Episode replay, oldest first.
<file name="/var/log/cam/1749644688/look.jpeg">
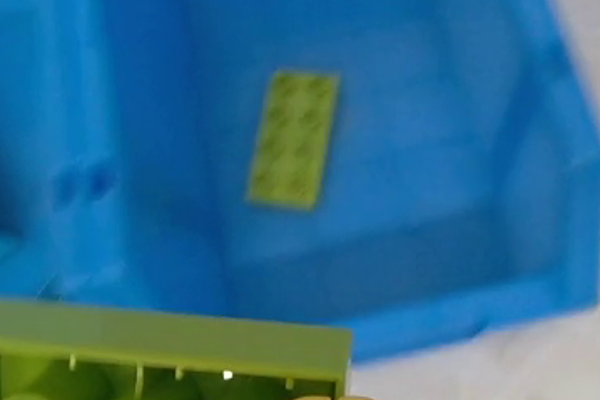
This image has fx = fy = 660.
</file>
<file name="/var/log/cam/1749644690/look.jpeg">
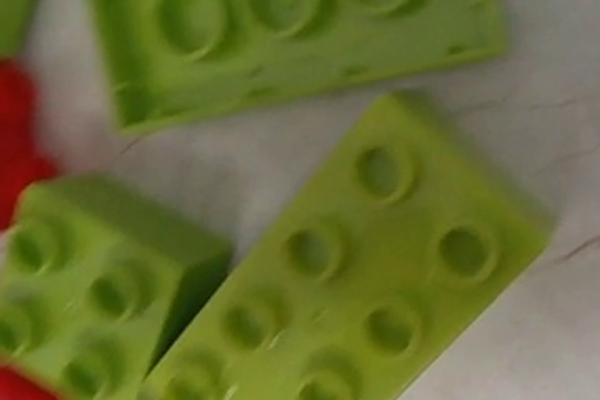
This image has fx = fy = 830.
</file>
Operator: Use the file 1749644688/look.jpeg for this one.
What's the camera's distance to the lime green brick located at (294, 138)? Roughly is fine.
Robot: 302 millimeters.
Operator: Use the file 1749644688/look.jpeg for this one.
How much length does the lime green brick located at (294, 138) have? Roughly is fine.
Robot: 65 millimeters.
